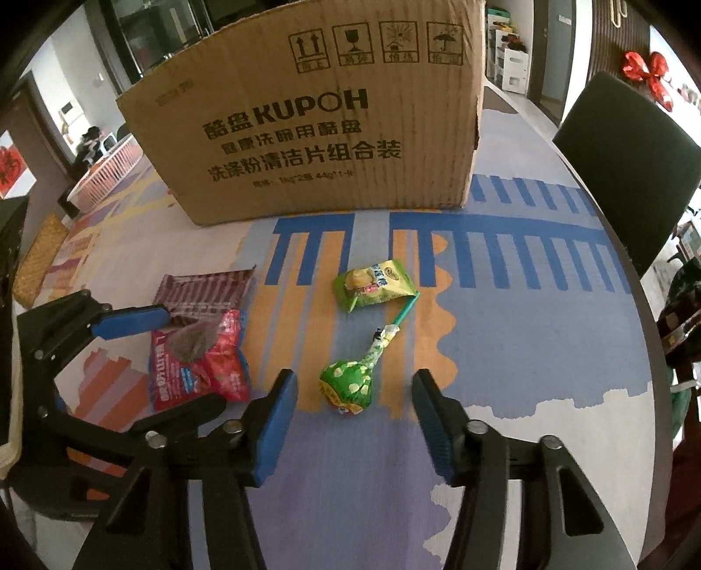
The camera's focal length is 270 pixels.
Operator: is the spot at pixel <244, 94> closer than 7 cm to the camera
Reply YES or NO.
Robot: NO
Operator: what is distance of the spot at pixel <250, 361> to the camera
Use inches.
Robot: 5.7 in
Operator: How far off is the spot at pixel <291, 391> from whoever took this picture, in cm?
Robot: 10.9 cm
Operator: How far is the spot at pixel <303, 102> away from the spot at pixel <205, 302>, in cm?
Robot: 13.8 cm
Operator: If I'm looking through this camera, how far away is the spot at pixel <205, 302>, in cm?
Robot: 16.2 cm
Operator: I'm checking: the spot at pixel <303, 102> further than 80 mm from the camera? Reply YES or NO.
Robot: YES
